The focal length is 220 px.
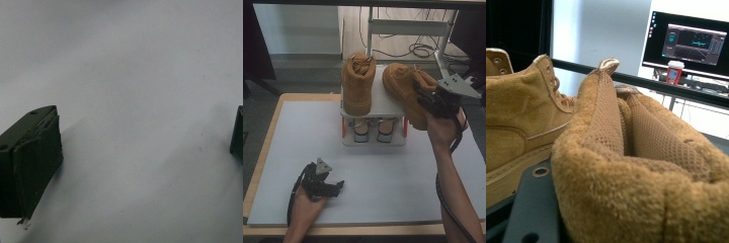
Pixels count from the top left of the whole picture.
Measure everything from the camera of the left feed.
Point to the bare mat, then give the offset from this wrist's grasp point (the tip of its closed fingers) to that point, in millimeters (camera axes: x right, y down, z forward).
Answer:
[146, 76], offset (-2, -27, 9)

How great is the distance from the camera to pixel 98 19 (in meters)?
0.141

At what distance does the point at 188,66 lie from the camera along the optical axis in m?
0.123

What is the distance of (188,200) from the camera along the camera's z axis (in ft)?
0.302

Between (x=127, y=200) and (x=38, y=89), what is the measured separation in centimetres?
7.3

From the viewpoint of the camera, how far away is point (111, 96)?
0.379 ft

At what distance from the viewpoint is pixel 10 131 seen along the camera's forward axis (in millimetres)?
71

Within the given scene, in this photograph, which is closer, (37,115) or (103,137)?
(37,115)

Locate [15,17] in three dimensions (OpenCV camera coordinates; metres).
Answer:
(-0.068, -0.067, 0.143)

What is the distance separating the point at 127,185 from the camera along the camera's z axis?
95 millimetres

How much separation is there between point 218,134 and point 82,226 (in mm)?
74

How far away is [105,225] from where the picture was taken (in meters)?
0.089

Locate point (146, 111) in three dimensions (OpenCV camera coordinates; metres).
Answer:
(0.013, -0.005, 0.111)

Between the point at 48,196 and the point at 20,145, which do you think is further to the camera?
the point at 48,196

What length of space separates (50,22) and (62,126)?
74mm

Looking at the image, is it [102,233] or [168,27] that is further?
[168,27]

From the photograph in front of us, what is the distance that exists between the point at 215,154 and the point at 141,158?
3.5cm

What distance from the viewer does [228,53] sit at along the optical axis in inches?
4.97
